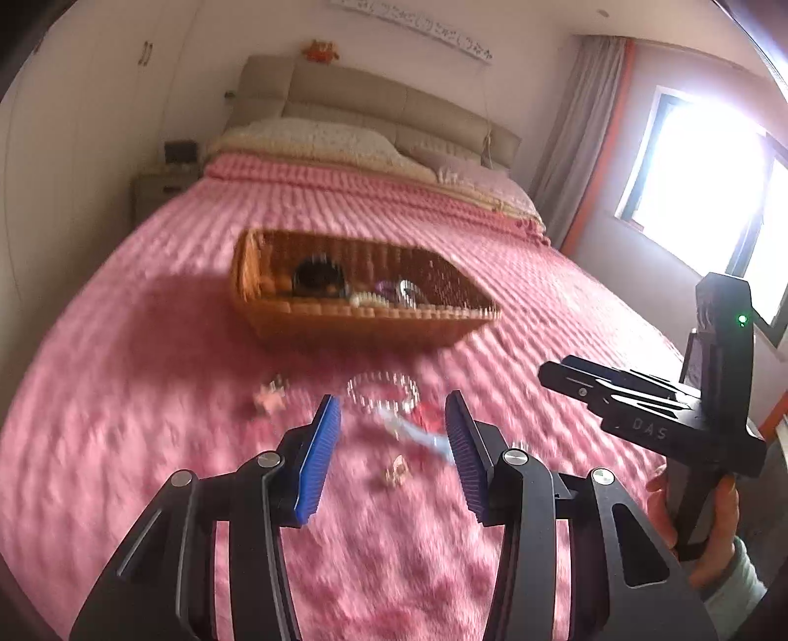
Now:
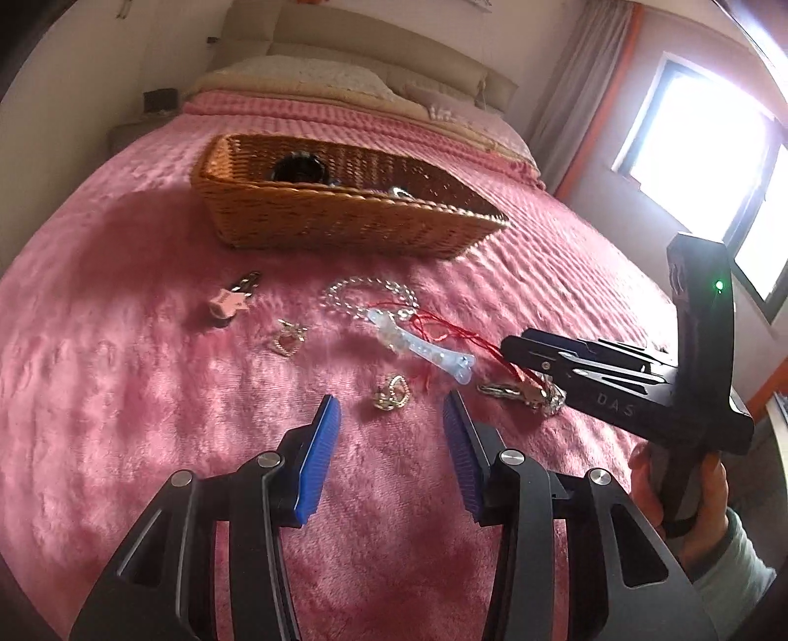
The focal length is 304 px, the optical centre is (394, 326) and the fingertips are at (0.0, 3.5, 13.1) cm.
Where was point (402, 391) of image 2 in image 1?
[403, 469]
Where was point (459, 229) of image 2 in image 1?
[456, 326]
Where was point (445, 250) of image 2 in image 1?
[444, 343]
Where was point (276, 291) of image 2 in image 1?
[305, 387]
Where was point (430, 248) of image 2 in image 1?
[432, 342]
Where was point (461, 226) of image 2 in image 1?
[457, 324]
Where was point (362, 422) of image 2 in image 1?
[372, 492]
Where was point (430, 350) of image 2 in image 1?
[426, 437]
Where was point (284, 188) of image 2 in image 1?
[311, 309]
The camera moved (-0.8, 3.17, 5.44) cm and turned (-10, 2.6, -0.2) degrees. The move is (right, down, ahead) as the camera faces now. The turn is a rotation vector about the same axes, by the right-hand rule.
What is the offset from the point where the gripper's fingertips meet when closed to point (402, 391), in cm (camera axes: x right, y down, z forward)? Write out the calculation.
In image 1: (403, 469)
Lens distortion: too large to triangulate
Depth ≈ 16.5 cm
Right of the camera = (x − centre x) × depth ÷ focal length = (402 − 394) × 16.5 ÷ 304 = 0.4 cm
Down from the camera = (y − centre y) × depth ÷ focal length = (391 − 326) × 16.5 ÷ 304 = 3.5 cm
From the fingertips = (right, down, depth) − fingertips = (0.4, 3.5, 16.5) − (0.0, 3.5, 13.1) = (0.4, 0.0, 3.4) cm
Between the fingers? no
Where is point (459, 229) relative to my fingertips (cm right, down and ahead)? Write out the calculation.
In image 1: (456, 326)
Lens distortion: too large to triangulate
Depth ≈ 25.1 cm
Right of the camera ≈ 5.6 cm
Down from the camera ≈ -8.4 cm
From the fingertips = (right, down, depth) − fingertips = (5.6, -8.4, 25.1) − (0.0, 3.5, 13.1) = (5.6, -11.9, 12.0) cm
Between the fingers? no
